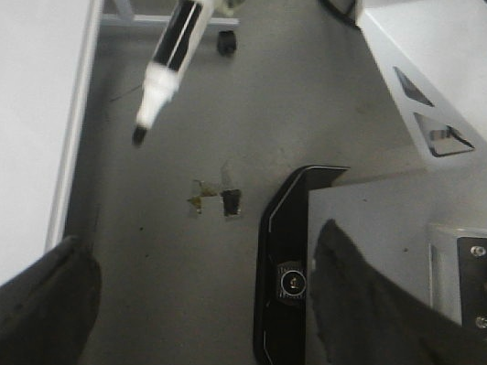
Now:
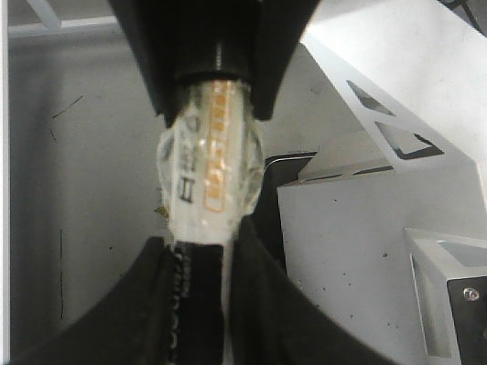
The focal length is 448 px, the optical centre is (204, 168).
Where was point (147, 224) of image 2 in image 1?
[179, 211]
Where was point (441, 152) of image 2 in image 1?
[472, 148]
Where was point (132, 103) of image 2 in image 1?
[184, 99]
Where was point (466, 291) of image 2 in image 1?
[474, 248]
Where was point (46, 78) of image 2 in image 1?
[110, 64]
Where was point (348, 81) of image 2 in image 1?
[395, 68]
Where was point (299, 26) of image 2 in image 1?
moved
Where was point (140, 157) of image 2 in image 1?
[183, 149]
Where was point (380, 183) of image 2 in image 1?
[411, 183]
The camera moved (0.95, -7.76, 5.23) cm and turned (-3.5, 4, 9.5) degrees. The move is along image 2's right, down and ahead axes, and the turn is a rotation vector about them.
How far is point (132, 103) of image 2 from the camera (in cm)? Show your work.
Match in image 1: (184, 99)
Lens distortion: small
Without the rotation = (184, 99) rotated by (3.5, -4, -9.5) degrees = (139, 77)
Shift in y = 77 - 103 = -26 px
Pixels from centre = 77 - 168 = -91 px
Depth = (focal length * move down - pixels from centre * move ahead) / shift = (448 * (-7.76) - (-91) * 5.23) / (-26) = (-3476.48 - (-475.93)) / (-26) = -3000.55 / (-26) = 115.4 cm
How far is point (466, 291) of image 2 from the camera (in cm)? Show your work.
Match in image 1: (474, 248)
Lens distortion: small
Without the rotation = (474, 248) rotated by (3.5, -4, -9.5) degrees = (438, 177)
Shift in y = 177 - 291 = -114 px
Pixels from centre = 177 - 168 = 9 px
Depth = (focal length * move down - pixels from centre * move ahead) / shift = (448 * (-7.76) - 9 * 5.23) / (-114) = (-3476.48 - 47.07) / (-114) = -3523.55 / (-114) = 30.9 cm
